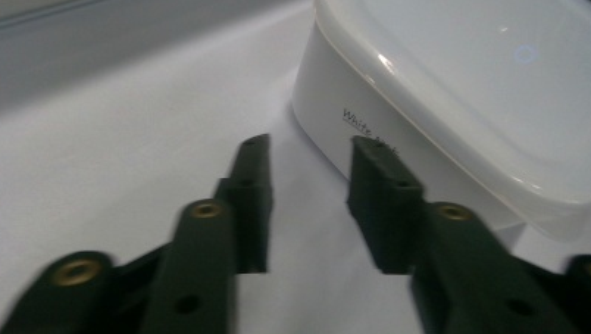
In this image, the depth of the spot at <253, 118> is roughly 154 millimetres.
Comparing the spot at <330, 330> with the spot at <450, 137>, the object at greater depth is the spot at <330, 330>.
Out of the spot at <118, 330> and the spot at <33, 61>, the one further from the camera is the spot at <33, 61>.
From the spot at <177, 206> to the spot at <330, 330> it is 75 millimetres.
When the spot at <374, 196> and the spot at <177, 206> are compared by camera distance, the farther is the spot at <177, 206>.
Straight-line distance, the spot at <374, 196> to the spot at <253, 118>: 84 millimetres.
